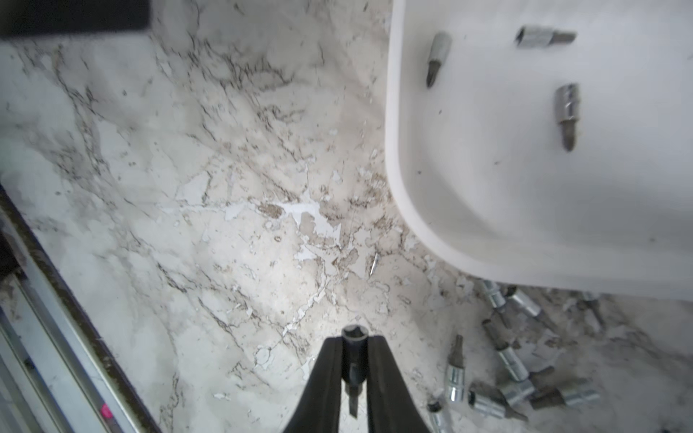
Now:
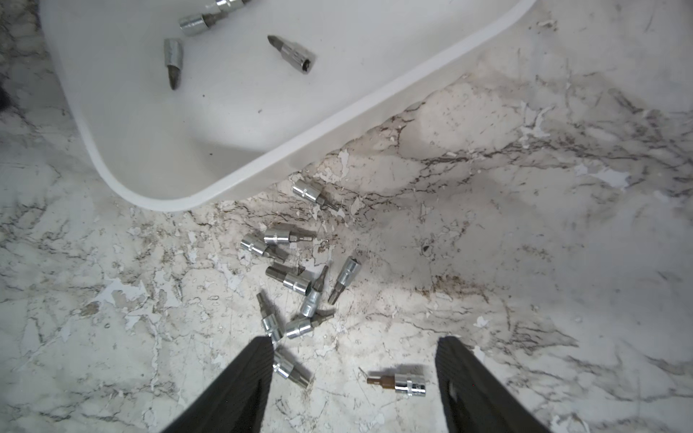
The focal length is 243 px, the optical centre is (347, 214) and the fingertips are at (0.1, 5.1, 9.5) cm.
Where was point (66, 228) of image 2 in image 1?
[297, 117]
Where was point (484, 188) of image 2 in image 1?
out of view
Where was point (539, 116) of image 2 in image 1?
out of view
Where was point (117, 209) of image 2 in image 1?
[360, 139]
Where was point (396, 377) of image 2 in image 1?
out of view
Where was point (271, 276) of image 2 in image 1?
[490, 332]
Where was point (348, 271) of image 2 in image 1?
[583, 395]
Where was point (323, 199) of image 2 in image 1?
[586, 300]
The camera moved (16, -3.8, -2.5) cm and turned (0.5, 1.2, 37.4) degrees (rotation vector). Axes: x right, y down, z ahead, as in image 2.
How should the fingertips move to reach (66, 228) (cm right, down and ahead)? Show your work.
Match in image 1: (297, 117)
Lens distortion: small
Without the rotation = (297, 117) rotated by (-0.5, -1.2, -37.4) degrees = (244, 171)
Parallax in x = 244 − 66 = 178 px
Pixels from centre = 244 − 347 = -103 px
Depth = (focal length × move right − pixels from centre × move ahead) ÷ parallax = (243 × 16 − (-103) × (-2.5)) ÷ 178 = (3888 − 257.5) ÷ 178 = 3630.5 ÷ 178 = 20.4 cm
Right of the camera = (x − centre x) × depth ÷ focal length = (66 − 347) × 20.4 ÷ 243 = -23.6 cm
Down from the camera = (y − centre y) × depth ÷ focal length = (228 − 214) × 20.4 ÷ 243 = 1.2 cm
From the fingertips = (right, down, depth) − fingertips = (-23.6, 1.2, 20.4) − (0.1, 5.1, 9.5) = (-23.7, -3.9, 10.9) cm
Between the fingers? no
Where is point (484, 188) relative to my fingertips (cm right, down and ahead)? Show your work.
Match in image 1: out of view, so can't triangulate
Depth ≈ 16.3 cm
Right of the camera = (x − centre x) × depth ÷ focal length = (484 − 347) × 16.3 ÷ 243 = 9.2 cm
Down from the camera = (y − centre y) × depth ÷ focal length = (188 − 214) × 16.3 ÷ 243 = -1.7 cm
From the fingertips = (right, down, depth) − fingertips = (9.2, -1.7, 16.3) − (0.1, 5.1, 9.5) = (9.1, -6.8, 6.8) cm
Between the fingers? no
